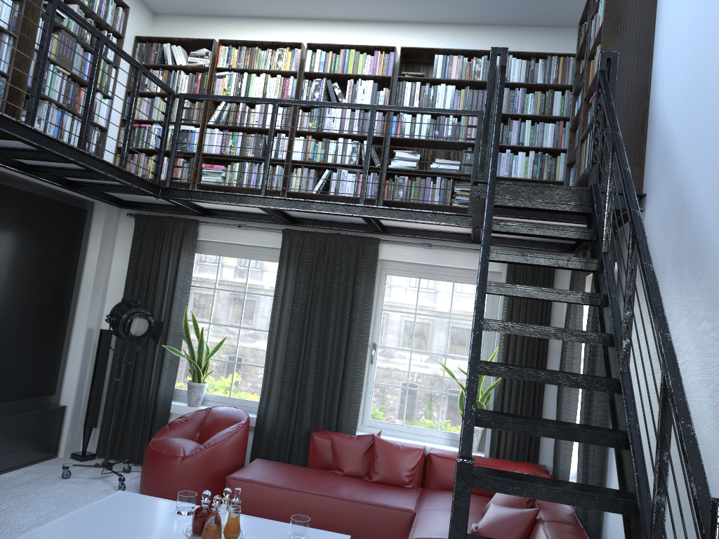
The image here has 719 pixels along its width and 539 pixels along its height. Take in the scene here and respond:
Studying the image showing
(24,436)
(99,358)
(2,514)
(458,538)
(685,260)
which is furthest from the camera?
(99,358)

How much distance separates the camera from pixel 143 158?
607 centimetres

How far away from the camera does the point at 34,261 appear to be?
5346mm

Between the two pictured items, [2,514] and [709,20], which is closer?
[709,20]

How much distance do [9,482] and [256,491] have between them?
2049 mm

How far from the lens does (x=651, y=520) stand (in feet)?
5.90

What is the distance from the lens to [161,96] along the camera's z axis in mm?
6209

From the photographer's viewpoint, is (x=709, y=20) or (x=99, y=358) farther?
(x=99, y=358)

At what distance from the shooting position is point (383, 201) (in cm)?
563

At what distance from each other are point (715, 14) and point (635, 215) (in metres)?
0.97

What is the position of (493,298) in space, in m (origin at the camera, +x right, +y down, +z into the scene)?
(1.22, 0.49, 5.69)

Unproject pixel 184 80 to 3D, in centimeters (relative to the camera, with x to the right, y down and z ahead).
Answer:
(-172, -161, 611)

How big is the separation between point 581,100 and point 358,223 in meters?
2.21

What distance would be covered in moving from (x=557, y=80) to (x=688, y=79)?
266 cm

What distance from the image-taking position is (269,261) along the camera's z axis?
20.1ft

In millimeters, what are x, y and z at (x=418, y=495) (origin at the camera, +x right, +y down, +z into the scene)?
(458, 1937, 4807)

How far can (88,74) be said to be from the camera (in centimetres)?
518

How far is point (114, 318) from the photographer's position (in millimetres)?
5324

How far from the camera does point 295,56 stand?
19.5 ft

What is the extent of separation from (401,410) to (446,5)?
3713 mm

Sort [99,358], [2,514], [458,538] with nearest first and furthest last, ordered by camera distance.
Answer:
[458,538], [2,514], [99,358]

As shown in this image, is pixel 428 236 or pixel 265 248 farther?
pixel 265 248

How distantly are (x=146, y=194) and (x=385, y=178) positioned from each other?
2048 millimetres
